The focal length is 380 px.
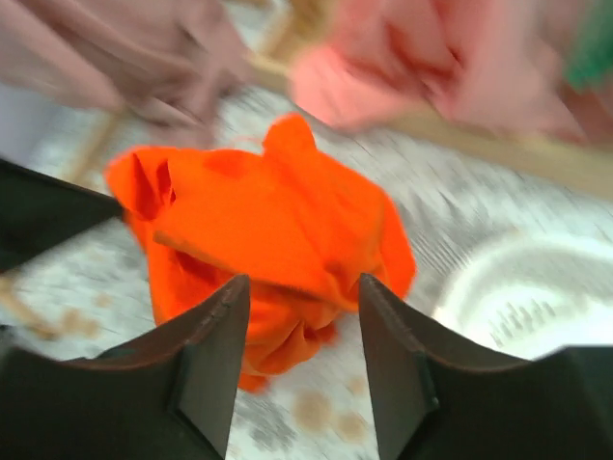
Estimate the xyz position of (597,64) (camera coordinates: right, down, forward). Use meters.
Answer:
(0.216, -0.124, 0.280)

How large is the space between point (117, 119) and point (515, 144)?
1.855 ft

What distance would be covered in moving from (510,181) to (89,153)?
1.931 ft

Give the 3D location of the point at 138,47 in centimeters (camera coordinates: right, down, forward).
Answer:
(-20.8, -22.6, 46.8)

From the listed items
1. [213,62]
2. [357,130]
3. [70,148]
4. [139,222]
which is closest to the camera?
[139,222]

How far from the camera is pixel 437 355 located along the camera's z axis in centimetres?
7.2

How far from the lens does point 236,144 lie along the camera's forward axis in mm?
536

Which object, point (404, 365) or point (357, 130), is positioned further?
point (357, 130)

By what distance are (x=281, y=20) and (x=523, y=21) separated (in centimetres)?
35.8

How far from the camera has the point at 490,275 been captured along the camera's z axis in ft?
1.129

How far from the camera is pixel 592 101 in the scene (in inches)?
14.38

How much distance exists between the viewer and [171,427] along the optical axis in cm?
6.5

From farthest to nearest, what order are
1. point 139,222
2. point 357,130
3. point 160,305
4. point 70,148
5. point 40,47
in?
point 70,148 > point 357,130 > point 40,47 > point 139,222 > point 160,305

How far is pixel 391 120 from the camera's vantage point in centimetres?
44.5

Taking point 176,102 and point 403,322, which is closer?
point 403,322

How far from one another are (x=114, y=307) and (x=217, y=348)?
1.552 ft

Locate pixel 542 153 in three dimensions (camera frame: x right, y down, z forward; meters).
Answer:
(0.225, -0.073, 0.359)

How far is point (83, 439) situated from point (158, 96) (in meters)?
0.574

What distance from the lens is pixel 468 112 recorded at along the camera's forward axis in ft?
1.028

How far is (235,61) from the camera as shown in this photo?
573 millimetres

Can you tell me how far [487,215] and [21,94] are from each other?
2.503ft

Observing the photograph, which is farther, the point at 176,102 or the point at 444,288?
the point at 176,102

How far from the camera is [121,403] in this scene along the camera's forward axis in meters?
0.051
